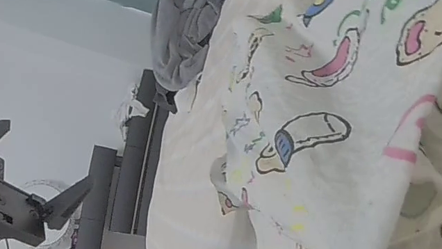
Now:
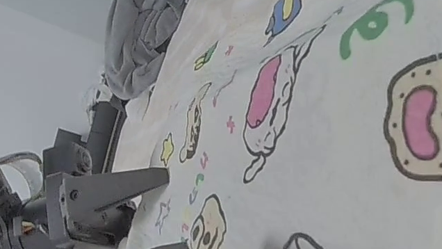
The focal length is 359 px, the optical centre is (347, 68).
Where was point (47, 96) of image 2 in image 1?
[80, 118]
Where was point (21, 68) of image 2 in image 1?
[55, 91]
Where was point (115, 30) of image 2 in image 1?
[159, 29]
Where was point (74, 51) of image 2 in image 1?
[104, 70]
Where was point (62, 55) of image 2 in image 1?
[94, 76]
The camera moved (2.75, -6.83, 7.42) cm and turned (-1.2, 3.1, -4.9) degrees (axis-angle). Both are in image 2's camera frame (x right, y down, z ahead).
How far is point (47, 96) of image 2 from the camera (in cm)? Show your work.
Match in image 1: (80, 118)
Lens distortion: too large to triangulate
Estimated depth: about 205.8 cm
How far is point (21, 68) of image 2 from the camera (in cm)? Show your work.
Match in image 1: (55, 91)
Lens distortion: too large to triangulate
Estimated depth: about 194.7 cm
